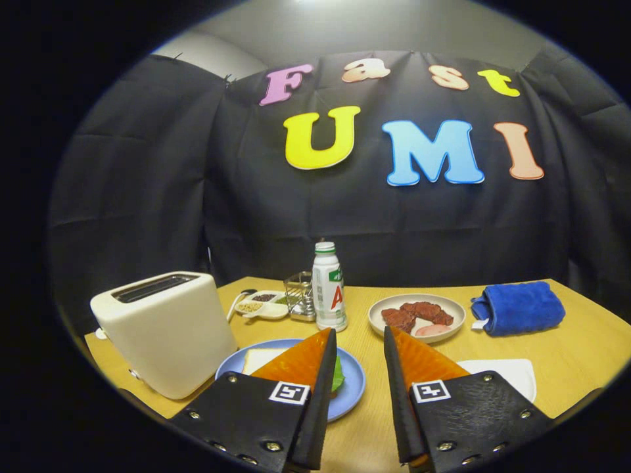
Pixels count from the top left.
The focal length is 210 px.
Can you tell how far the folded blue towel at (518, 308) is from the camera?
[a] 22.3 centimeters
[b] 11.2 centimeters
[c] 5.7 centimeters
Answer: a
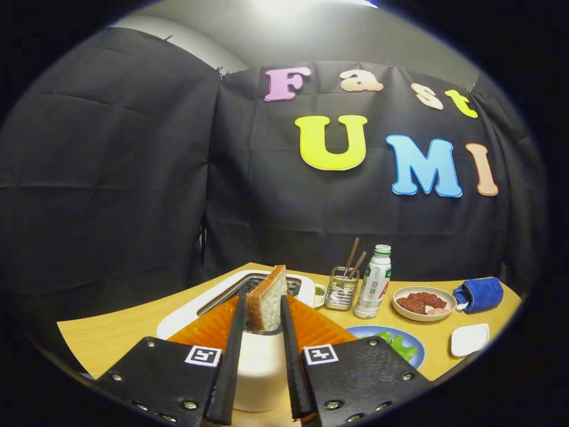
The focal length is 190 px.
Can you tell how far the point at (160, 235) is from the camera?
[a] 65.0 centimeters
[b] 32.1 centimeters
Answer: a
